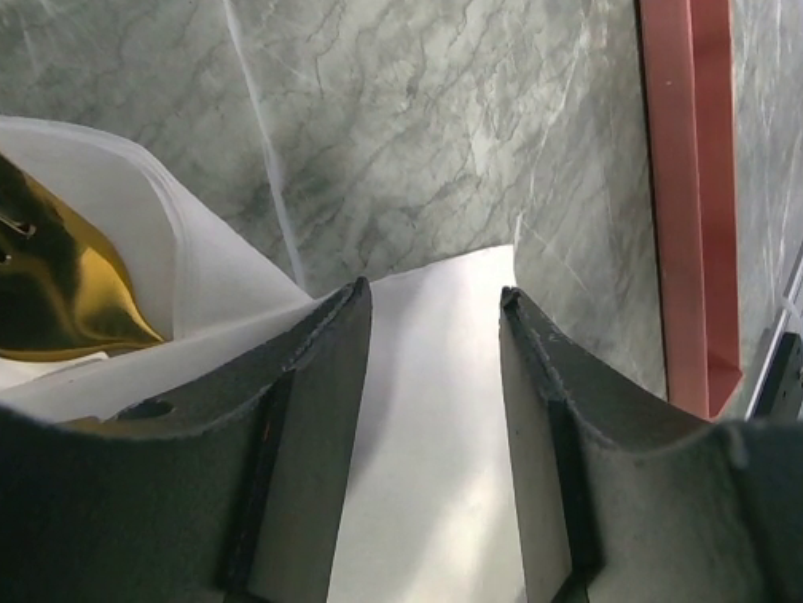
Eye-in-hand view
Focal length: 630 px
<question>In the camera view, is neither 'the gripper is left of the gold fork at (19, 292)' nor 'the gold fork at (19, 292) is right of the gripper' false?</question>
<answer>no</answer>
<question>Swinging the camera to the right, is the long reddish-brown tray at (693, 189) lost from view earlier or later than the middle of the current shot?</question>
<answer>later</answer>
